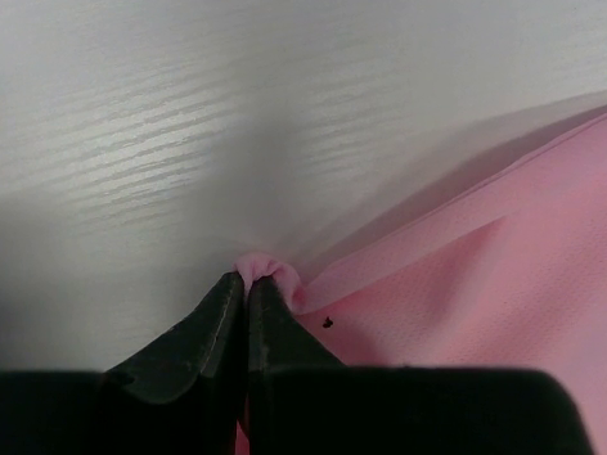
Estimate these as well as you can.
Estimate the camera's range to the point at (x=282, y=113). 140 millimetres.
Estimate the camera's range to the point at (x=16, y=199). 138 millimetres.
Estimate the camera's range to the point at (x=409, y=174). 146 millimetres.
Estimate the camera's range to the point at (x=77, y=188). 139 millimetres.
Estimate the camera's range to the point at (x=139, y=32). 131 millimetres.
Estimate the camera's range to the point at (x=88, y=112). 135 millimetres.
